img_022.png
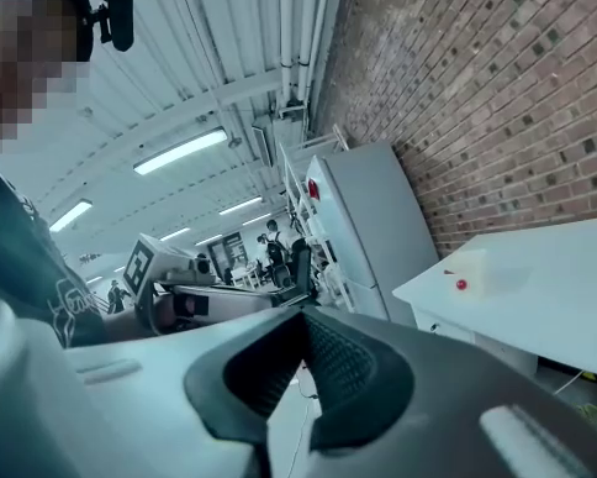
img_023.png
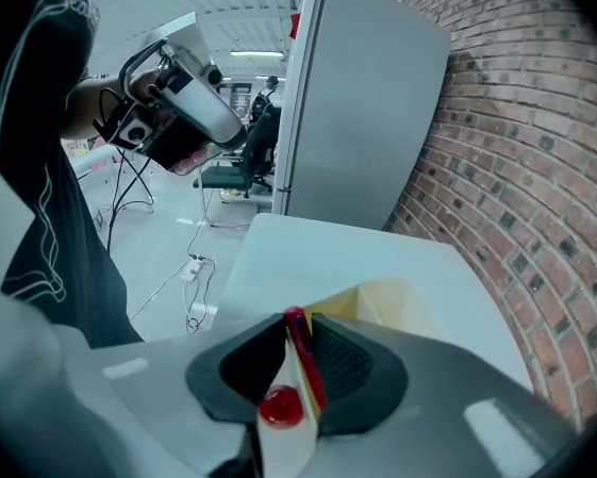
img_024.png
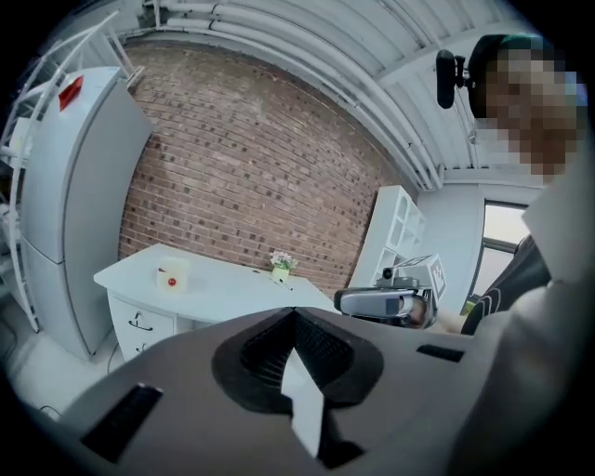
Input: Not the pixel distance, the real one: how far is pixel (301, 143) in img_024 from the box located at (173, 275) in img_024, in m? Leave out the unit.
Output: 1.23
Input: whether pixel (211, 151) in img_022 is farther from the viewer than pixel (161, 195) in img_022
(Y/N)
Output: N
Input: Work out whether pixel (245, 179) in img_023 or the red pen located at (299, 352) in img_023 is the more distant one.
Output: pixel (245, 179) in img_023
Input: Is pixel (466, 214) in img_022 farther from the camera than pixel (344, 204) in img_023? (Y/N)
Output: Y
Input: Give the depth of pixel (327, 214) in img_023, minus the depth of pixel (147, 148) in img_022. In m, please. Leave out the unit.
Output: -1.21
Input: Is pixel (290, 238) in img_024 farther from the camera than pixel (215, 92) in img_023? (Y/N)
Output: Y
